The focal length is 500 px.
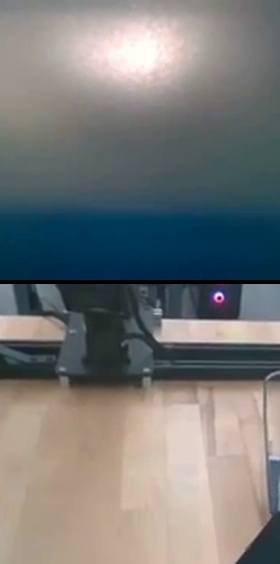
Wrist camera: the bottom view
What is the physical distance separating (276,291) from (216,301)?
0.66 metres

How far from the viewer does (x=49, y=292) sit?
7.160ft

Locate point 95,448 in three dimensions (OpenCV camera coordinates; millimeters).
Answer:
(-47, 28, 590)

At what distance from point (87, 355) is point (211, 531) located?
1.061ft

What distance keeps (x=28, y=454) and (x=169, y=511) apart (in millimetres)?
177

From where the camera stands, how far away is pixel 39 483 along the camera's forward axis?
0.55 metres

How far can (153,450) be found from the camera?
0.58 m

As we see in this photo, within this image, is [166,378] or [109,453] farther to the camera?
[166,378]

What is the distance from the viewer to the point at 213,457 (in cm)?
56.8

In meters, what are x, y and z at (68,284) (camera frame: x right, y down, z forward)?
(-0.081, -0.165, 0.636)

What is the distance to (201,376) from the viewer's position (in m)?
0.70

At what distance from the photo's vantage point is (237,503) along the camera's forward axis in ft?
1.67

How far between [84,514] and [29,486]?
0.07m

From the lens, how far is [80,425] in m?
0.63

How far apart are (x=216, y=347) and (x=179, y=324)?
11.2 cm

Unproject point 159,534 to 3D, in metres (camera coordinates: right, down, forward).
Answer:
(0.020, 0.106, 0.481)

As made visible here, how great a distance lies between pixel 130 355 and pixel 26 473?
23.0cm

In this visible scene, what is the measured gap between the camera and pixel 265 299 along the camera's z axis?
2.98m

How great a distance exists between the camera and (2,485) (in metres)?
0.55
